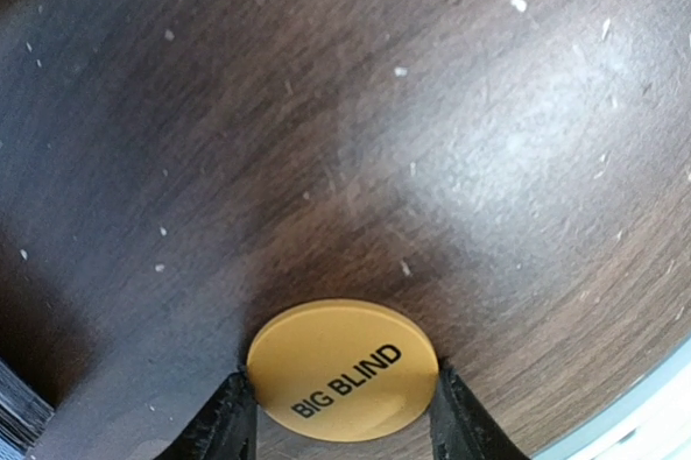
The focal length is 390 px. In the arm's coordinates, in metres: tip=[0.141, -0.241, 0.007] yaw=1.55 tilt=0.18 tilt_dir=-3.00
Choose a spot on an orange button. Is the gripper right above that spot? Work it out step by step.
Orange button: at (343, 372)
Where the gripper would land: (343, 391)
Gap right in the image ≈ 0.001 m
Gap up in the image ≈ 0.011 m
Image right, in the arm's axes = (cos(yaw), sin(yaw)) = (cos(1.55), sin(1.55)) = (0.021, 1.000)
Image up, in the arm's axes = (-sin(yaw), cos(yaw)) = (-1.000, 0.021)
Move = gap right · image right + gap up · image up = 0.001 · (0.021, 1.000) + 0.011 · (-1.000, 0.021) = (-0.011, 0.001) m
Goal = tip + move = (0.141, -0.241) + (-0.011, 0.001) = (0.130, -0.240) m
Distance to move = √((-0.011)² + 0.001²) = 0.011 m
Lined up (within 0.02 m)? 0.011 < 0.02, so yes
